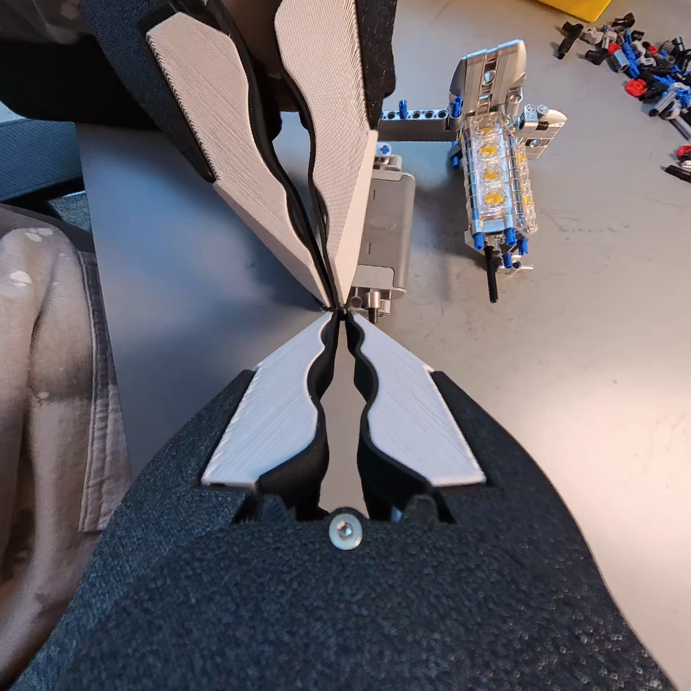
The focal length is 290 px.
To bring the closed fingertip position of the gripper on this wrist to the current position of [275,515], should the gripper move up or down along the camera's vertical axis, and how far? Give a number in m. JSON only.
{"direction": "down", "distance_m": 0.048}

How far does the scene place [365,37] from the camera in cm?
8.6

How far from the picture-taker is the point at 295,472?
67 mm

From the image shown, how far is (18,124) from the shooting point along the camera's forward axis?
29.6 cm

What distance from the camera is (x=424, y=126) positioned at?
18.4 centimetres

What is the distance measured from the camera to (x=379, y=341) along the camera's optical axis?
0.11 m

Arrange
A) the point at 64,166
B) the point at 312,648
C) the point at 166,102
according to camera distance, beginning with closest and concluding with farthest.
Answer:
1. the point at 312,648
2. the point at 166,102
3. the point at 64,166

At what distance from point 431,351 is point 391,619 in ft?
0.50

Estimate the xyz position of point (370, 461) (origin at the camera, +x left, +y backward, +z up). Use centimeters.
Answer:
(-0.6, -7.1, -2.9)

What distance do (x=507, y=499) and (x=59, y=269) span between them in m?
0.26

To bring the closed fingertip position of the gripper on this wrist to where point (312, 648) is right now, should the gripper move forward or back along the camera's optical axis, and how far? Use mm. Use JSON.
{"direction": "back", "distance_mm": 113}

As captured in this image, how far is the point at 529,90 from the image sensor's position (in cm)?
23.5

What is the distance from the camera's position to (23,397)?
0.14m

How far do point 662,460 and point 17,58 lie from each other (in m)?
0.47

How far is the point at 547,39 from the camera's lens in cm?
25.0

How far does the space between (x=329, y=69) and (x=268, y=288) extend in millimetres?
116

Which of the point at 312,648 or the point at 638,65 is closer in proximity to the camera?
the point at 312,648

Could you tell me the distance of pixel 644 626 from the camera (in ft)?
0.50

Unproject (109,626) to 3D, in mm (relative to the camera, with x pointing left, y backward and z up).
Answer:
(33, -41, -40)

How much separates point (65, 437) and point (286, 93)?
204mm

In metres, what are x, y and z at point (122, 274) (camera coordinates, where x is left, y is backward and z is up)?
(0.139, -0.181, 0.044)

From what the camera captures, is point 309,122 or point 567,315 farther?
point 567,315

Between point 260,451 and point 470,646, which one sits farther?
point 260,451

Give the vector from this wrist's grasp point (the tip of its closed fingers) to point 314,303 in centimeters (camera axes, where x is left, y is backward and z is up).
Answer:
(2.0, -3.2, 1.2)

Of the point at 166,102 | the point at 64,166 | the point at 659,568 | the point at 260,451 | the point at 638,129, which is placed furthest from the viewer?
the point at 64,166

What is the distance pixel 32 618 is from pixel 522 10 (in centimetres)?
54.2

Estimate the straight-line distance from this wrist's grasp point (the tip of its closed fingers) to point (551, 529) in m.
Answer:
0.12
